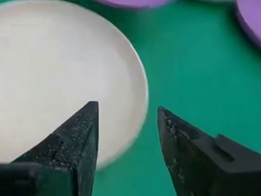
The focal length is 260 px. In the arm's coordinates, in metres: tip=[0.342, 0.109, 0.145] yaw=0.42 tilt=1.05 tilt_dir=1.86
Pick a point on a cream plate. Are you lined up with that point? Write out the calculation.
Cream plate: at (35, 73)
Where the gripper would land if it went straight down: (72, 191)
Error right in the picture ≈ -0.050 m
Error up in the picture ≈ 0.112 m
Picture right, in the arm's axes = (cos(yaw), sin(yaw)) = (cos(0.42), sin(0.42)) = (0.913, 0.408)
Picture up, in the arm's axes = (-sin(yaw), cos(yaw)) = (-0.408, 0.913)
Move = error right * picture right + error up * picture up = -0.050 * (0.913, 0.408) + 0.112 * (-0.408, 0.913) = (-0.091, 0.082) m
Goal = tip + move = (0.342, 0.109) + (-0.091, 0.082) = (0.251, 0.191) m
Distance to move = sqrt((-0.091)^2 + 0.082^2) = 0.122 m
Lined up (within 0.02 m)? 0.122 >= 0.02, so no
